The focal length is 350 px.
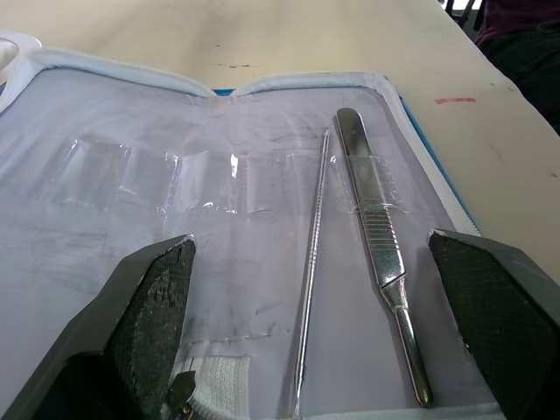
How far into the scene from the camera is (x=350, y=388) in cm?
7.5

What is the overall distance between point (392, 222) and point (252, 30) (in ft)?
0.639

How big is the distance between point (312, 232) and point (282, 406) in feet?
0.158

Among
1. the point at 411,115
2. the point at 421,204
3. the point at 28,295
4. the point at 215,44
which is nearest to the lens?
the point at 28,295

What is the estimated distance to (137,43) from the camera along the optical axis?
226mm

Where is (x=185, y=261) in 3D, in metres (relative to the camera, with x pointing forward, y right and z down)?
(0.088, -0.024, 0.014)

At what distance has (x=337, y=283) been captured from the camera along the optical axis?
9.3 centimetres

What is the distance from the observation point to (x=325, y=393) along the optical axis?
0.245 ft

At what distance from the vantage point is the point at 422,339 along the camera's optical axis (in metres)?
0.084

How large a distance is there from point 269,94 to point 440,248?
107 millimetres

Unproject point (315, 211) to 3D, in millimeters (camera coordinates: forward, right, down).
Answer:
(110, 11, 1)

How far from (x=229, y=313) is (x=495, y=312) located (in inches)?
2.39

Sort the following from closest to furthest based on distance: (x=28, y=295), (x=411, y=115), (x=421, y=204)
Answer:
(x=28, y=295), (x=421, y=204), (x=411, y=115)

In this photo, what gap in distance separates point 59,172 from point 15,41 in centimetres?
12.5

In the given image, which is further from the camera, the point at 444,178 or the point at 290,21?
the point at 290,21

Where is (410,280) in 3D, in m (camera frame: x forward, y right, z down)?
(0.093, 0.035, 0.020)

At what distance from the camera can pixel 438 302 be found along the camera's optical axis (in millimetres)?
91

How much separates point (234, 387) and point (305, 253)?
40 mm

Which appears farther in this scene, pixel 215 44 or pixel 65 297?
pixel 215 44

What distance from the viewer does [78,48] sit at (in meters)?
0.220

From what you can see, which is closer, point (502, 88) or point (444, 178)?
point (444, 178)

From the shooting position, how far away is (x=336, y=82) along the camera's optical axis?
0.169 m

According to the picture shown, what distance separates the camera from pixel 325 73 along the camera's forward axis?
0.171 metres
